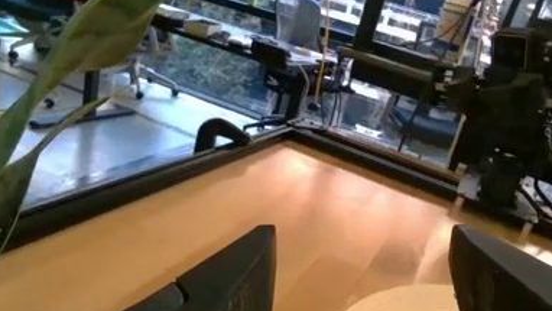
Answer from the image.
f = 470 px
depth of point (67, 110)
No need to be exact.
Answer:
Point (67, 110) appears at a camera distance of 346 cm.
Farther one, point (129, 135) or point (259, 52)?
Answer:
As for point (129, 135) and point (259, 52), the farther away is point (129, 135).
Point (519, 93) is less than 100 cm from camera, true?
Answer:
yes
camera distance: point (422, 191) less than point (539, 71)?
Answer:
no
